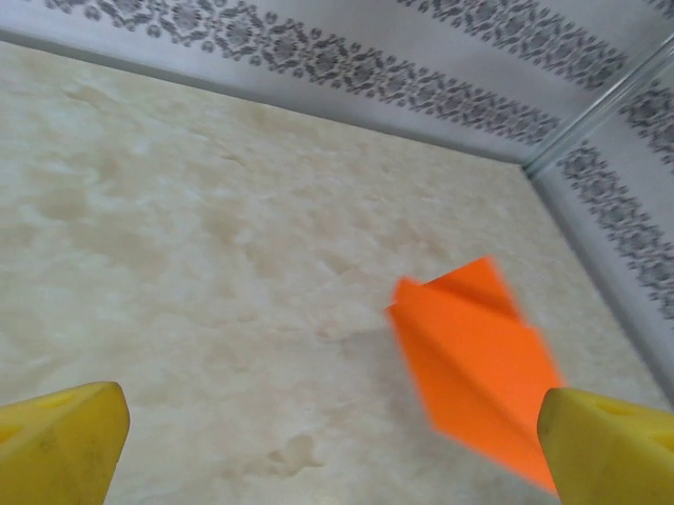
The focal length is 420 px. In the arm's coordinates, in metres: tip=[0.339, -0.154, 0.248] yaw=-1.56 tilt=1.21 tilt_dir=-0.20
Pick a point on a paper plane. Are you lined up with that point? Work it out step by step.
Paper plane: at (474, 359)
Where the gripper would land if it went straight down: below the picture
Gap right in the picture ≈ 0.163 m
Gap up in the picture ≈ 0.093 m
Picture right, in the arm's axes = (cos(yaw), sin(yaw)) = (cos(-1.56), sin(-1.56)) = (0.011, -1.000)
Picture up, in the arm's axes = (-sin(yaw), cos(yaw)) = (1.000, 0.011)
Move = gap right * picture right + gap up * picture up = 0.163 * (0.011, -1.000) + 0.093 * (1.000, 0.011) = (0.095, -0.162) m
Goal = tip + move = (0.339, -0.154) + (0.095, -0.162) = (0.434, -0.316) m
Distance to move = sqrt(0.095^2 + (-0.162)^2) = 0.188 m
Lined up (within 0.02 m)? 0.188 >= 0.02, so no
